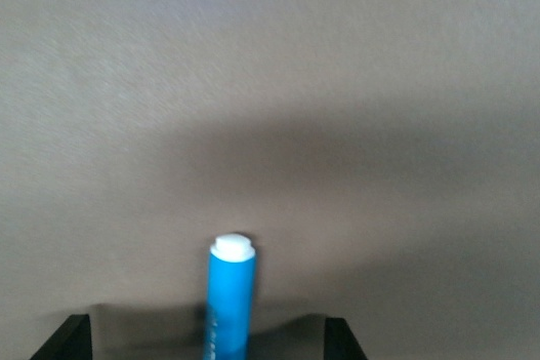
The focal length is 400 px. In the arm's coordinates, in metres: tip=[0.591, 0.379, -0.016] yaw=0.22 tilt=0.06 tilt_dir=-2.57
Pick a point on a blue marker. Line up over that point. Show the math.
Blue marker: at (232, 262)
Where the gripper would land: (212, 326)
Gap right in the picture ≈ 0.010 m
Gap up in the picture ≈ 0.034 m
Picture right, in the arm's axes = (cos(yaw), sin(yaw)) = (cos(0.22), sin(0.22)) = (0.976, 0.218)
Picture up, in the arm's axes = (-sin(yaw), cos(yaw)) = (-0.218, 0.976)
Move = gap right * picture right + gap up * picture up = 0.010 * (0.976, 0.218) + 0.034 * (-0.218, 0.976) = (0.002, 0.035) m
New position = tip + move = (0.591, 0.379) + (0.002, 0.035) = (0.593, 0.414) m
Length of the move = sqrt(0.002^2 + 0.035^2) = 0.035 m
Lined up before moving (within 0.02 m)? 0.035 >= 0.02, so no
